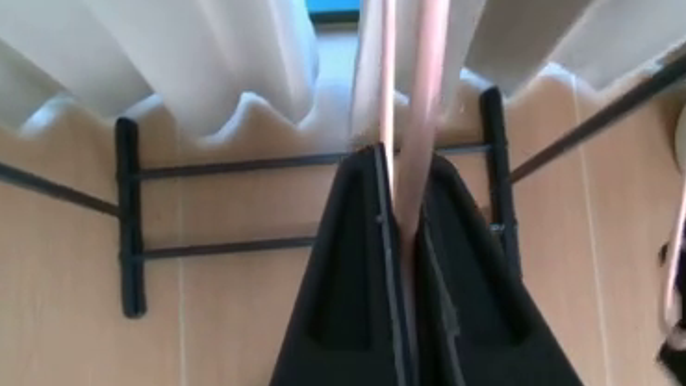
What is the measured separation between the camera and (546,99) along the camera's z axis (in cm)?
128.5

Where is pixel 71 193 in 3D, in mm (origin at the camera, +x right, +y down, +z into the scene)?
(-425, 1, 954)

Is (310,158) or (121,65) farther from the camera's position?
(310,158)

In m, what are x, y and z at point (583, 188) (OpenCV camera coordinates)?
(0.496, -0.011, 1.251)

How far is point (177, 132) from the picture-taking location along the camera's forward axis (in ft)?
4.191

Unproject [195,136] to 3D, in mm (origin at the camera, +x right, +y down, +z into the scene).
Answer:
(-300, -116, 1241)

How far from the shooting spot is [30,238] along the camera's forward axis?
1.243 metres

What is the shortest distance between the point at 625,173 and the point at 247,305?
2.701 ft

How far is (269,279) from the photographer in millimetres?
1225

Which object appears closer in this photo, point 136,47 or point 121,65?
point 136,47

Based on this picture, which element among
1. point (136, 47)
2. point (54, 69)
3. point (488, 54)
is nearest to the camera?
point (136, 47)

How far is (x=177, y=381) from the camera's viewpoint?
3.903 feet

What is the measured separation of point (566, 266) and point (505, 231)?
0.500ft

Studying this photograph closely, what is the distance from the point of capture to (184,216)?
4.097ft

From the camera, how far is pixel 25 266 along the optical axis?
123.2 cm

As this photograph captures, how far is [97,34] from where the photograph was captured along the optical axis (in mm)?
919

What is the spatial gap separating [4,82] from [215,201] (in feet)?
1.461

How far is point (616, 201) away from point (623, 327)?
0.255 m

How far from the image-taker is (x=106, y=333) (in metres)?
1.206

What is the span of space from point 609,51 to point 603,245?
1.272ft

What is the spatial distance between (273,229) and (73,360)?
0.468 m

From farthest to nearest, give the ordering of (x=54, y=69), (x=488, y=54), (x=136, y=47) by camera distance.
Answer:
(x=488, y=54) → (x=54, y=69) → (x=136, y=47)

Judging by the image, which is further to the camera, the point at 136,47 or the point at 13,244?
the point at 13,244
